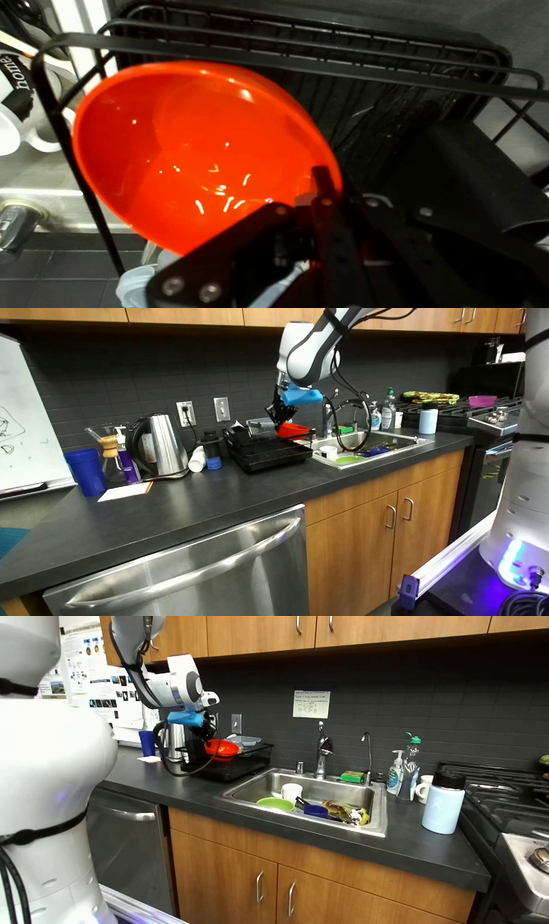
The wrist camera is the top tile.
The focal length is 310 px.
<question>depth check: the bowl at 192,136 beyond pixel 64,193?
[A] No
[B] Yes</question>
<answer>[A] No</answer>
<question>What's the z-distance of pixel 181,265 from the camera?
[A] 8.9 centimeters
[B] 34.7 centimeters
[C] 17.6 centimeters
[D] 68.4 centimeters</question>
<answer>[A] 8.9 centimeters</answer>
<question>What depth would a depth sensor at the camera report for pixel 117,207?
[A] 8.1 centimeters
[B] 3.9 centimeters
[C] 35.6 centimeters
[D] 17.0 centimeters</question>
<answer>[D] 17.0 centimeters</answer>
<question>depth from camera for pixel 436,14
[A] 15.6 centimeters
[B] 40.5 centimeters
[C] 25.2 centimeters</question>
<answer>[C] 25.2 centimeters</answer>
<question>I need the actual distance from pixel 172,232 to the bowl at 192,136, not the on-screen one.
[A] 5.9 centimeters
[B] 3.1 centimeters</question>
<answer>[A] 5.9 centimeters</answer>
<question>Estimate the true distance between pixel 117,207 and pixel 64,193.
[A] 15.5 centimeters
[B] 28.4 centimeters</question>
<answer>[B] 28.4 centimeters</answer>
